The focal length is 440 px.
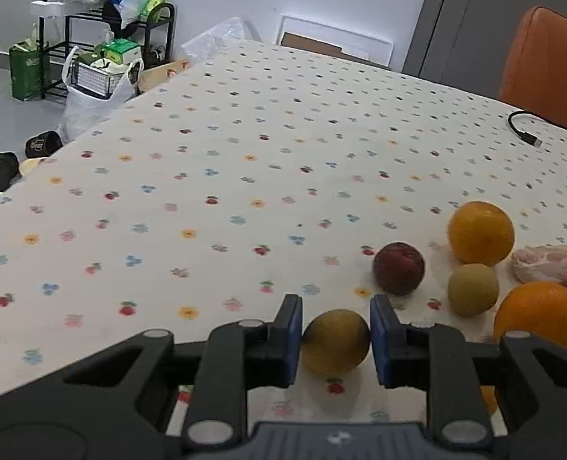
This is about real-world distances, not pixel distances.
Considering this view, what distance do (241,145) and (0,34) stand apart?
2489mm

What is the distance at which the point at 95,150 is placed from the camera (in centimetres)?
26.0

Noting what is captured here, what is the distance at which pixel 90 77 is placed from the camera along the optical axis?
1467 millimetres

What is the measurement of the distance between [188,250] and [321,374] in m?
0.087

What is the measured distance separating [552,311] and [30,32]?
250.2cm

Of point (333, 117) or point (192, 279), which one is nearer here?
point (192, 279)

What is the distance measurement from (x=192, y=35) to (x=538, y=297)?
185.4 centimetres

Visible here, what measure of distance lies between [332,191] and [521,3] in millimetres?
1610

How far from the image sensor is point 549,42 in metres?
0.556

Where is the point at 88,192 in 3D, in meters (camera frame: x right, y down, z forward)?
(-0.110, -0.019, 0.227)

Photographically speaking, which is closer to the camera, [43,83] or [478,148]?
[478,148]

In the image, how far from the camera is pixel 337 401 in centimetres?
15.6

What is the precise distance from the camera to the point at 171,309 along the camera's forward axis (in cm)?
17.8

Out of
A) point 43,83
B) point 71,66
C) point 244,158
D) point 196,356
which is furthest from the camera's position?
point 43,83

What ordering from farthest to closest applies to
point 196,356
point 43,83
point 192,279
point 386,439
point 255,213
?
point 43,83 > point 255,213 > point 192,279 > point 196,356 > point 386,439

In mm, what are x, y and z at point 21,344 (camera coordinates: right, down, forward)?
(-105, 46, 147)

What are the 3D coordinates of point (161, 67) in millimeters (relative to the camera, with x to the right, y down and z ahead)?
(-508, -641, 1629)

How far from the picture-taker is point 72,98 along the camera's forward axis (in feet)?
4.957

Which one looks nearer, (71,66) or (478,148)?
(478,148)

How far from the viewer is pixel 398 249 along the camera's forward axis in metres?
0.203

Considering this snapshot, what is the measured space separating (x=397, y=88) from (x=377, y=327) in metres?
0.402

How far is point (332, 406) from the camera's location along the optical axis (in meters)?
0.154

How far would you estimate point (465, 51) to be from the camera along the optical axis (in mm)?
1502
